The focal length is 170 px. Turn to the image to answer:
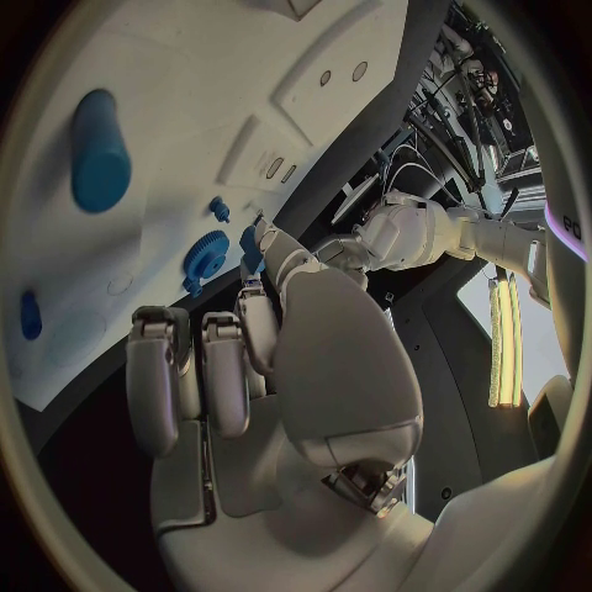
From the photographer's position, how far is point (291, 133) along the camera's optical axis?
0.126 m

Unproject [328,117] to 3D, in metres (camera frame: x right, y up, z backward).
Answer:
(0.040, 0.153, -0.137)

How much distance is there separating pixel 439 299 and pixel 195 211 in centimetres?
280.5

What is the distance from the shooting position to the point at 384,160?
38.46 inches

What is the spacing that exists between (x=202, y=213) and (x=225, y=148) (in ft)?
0.177

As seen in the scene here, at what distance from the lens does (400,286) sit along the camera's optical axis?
258.8 cm

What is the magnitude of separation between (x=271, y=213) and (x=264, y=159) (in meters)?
0.134

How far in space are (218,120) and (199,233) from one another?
9.4cm

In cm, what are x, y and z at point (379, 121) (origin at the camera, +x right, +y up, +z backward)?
(18.5, 29.3, -24.7)

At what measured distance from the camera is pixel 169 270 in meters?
0.143

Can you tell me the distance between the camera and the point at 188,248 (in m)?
0.146

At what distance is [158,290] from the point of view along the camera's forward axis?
14.7 cm

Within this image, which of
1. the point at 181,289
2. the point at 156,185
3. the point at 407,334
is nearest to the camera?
the point at 156,185

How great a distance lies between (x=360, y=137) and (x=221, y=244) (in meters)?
0.313

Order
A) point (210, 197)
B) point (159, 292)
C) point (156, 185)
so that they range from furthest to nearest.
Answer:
point (159, 292)
point (210, 197)
point (156, 185)

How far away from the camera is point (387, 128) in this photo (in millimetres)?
320

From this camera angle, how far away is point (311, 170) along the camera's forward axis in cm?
24.2

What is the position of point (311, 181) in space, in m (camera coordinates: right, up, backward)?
(0.038, 0.171, -0.283)

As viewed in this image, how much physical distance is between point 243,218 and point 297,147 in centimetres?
9.6

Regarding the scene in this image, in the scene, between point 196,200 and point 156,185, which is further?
point 196,200

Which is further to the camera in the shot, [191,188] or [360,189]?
[360,189]

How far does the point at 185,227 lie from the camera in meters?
0.122

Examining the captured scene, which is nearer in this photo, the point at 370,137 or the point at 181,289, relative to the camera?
the point at 181,289
